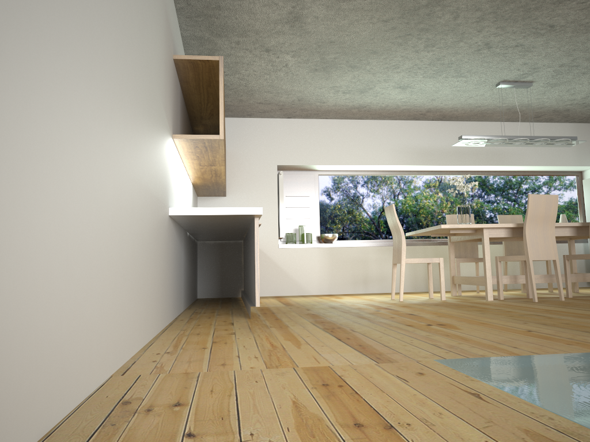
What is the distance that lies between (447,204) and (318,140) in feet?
7.42

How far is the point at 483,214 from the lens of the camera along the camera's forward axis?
7.80 meters

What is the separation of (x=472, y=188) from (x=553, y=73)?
8.09 feet

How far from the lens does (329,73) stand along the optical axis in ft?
18.1

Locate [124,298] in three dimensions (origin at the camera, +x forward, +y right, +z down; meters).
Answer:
(2.03, -0.68, 0.37)

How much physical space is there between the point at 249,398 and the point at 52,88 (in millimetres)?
959

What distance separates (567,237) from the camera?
5597mm

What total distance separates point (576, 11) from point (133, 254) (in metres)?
4.12

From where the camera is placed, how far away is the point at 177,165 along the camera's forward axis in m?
4.15

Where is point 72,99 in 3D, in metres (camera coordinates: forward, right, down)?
(1.37, -0.60, -0.28)

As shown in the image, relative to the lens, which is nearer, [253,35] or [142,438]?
[142,438]

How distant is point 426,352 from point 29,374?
5.10 feet

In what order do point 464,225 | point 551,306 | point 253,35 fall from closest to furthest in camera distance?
point 551,306 → point 253,35 → point 464,225

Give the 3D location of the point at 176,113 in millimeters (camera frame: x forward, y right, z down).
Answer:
(4088, -952, -738)

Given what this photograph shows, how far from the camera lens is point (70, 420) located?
1.26m

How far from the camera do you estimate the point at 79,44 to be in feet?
4.71

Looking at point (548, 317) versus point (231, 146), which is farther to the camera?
point (231, 146)

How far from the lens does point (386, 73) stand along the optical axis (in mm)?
5578

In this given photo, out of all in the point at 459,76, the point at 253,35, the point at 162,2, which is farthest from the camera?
the point at 459,76

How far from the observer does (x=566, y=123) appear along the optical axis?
7693 mm

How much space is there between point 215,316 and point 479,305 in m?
2.29

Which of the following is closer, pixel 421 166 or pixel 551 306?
pixel 551 306

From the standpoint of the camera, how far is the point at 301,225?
7.36 m
